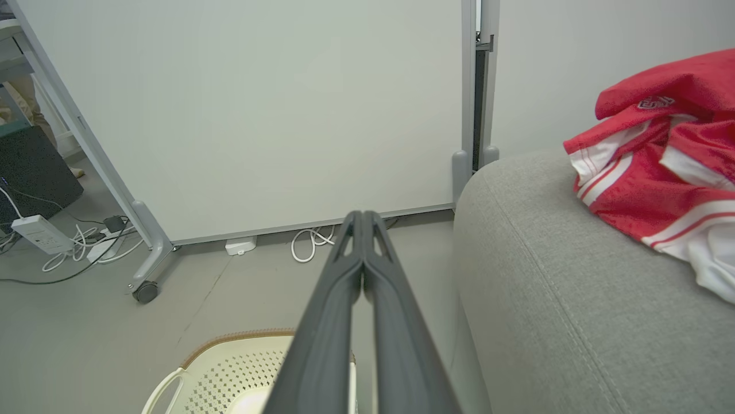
The depth at the point at [658, 294] is 0.200 metres.
A string stretched from the cushion at [545, 287] to the point at [490, 71] would measure 0.546 metres.
The point at [490, 71] lies at roughly 0.627 metres from the camera.
The depth at the cushion at [545, 287] is 0.253 metres.
The distance from the point at [463, 31] to the point at [173, 355] is 0.981 metres.
Relative to the camera, the point at [463, 31] sits at a depth of 0.586 metres.
